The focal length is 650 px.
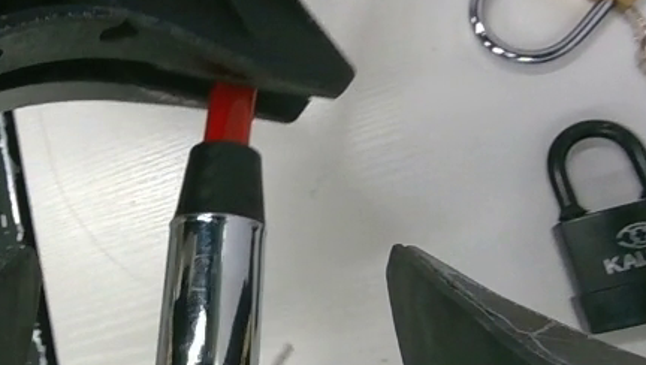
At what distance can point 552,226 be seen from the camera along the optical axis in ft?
0.983

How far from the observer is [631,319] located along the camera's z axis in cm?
27.6

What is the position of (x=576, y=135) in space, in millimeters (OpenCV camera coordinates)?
(109, -21, 305)

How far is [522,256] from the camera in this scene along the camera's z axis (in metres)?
0.309

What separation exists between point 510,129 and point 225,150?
192 mm

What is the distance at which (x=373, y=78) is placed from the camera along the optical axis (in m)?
0.330

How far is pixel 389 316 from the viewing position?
1.014 ft

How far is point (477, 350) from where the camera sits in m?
0.104

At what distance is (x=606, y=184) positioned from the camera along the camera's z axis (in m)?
0.308

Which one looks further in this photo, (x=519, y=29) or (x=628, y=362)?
(x=519, y=29)

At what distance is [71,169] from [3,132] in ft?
0.161

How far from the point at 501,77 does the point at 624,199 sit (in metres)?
0.076

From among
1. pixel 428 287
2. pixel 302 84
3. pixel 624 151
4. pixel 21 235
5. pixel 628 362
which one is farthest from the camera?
pixel 21 235

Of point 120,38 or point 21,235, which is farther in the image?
point 21,235

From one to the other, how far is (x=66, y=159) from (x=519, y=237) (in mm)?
233

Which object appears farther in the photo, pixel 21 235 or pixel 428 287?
pixel 21 235

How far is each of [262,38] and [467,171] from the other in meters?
0.167

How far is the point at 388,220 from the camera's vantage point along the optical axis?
1.040ft

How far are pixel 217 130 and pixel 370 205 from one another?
15.8cm

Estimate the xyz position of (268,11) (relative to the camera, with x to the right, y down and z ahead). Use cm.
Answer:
(-1.6, -4.8, 18.2)

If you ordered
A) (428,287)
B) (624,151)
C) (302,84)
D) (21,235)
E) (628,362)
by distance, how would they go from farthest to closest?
(21,235) > (624,151) > (302,84) > (428,287) > (628,362)

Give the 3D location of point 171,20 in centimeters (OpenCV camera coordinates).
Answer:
(-3.7, -3.9, 15.1)

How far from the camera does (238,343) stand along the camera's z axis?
0.147 m
